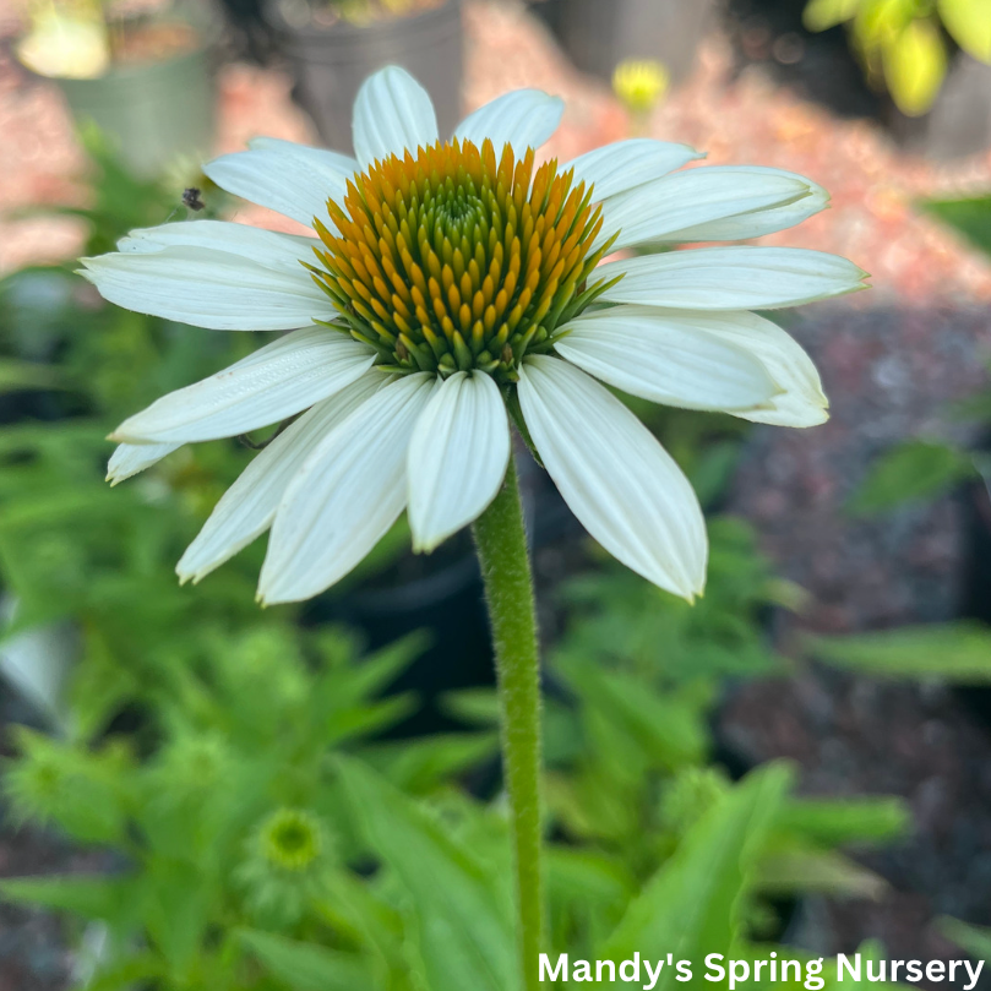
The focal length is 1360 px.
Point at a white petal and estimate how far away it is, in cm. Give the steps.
Position in the image: (730, 278)
Opposite edges: (598, 276), (865, 276)
Apparent size = 865 − 598 = 267 px
Actual size ≈ 3.1 cm
Depth = focal length × actual size ÷ apparent size = 1360 × 3.1 ÷ 267 = 15.8 cm
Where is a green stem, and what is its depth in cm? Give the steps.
Position in the image: (515, 701)
Opposite edges: (511, 458), (537, 987)
Apparent size = √((537 − 511)² + (987 − 458)²) = 530 px
Actual size ≈ 6.3 cm
Depth = focal length × actual size ÷ apparent size = 1360 × 6.3 ÷ 530 = 16.2 cm
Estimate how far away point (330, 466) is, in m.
0.15
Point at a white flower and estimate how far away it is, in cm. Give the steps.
Position in the image: (469, 331)
Opposite edges: (114, 435), (855, 288)
Apparent size = √((855 − 114)² + (435 − 288)²) = 755 px
Actual size ≈ 8.8 cm
Depth = focal length × actual size ÷ apparent size = 1360 × 8.8 ÷ 755 = 15.9 cm
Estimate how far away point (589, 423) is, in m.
0.15
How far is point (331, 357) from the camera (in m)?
0.16
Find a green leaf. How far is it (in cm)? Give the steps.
Position in the image: (437, 888)
Opposite edges: (354, 761), (506, 989)
Apparent size = √((506 − 354)² + (989 − 761)²) = 274 px
Actual size ≈ 4.1 cm
Depth = focal length × actual size ÷ apparent size = 1360 × 4.1 ÷ 274 = 20.4 cm
